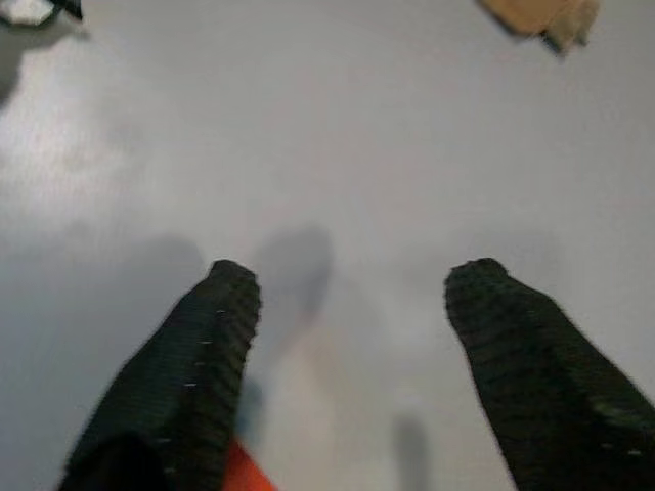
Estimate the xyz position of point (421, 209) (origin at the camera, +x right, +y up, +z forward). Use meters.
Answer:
(0.042, 0.015, 0.186)

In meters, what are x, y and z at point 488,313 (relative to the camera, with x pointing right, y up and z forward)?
(0.033, -0.015, 0.085)

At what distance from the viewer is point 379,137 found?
0.191 metres

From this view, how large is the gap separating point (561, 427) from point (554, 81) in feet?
0.854

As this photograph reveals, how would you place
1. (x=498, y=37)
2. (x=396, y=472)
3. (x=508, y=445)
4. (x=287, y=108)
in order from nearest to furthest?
(x=508, y=445) < (x=396, y=472) < (x=287, y=108) < (x=498, y=37)

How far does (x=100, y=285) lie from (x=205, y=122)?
0.072m

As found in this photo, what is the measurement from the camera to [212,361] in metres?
0.067

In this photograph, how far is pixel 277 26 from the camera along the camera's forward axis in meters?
0.190

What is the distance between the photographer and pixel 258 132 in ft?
0.552

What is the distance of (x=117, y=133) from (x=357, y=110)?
0.102 metres

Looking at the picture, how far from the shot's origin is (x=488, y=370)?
0.084 m

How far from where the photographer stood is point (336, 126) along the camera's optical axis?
18.4 cm

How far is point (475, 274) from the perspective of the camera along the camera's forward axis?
0.093 m

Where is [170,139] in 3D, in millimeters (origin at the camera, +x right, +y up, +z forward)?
(-58, 38, 154)

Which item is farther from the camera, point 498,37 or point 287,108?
point 498,37

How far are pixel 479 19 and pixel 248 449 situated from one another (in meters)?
0.264

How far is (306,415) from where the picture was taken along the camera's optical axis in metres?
0.139

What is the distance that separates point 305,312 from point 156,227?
0.060 metres

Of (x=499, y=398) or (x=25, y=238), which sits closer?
(x=499, y=398)

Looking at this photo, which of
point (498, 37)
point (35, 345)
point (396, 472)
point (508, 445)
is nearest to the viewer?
point (508, 445)

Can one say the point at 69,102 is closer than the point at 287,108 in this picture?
Yes

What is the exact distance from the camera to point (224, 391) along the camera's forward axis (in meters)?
0.073

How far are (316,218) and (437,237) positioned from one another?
0.057m
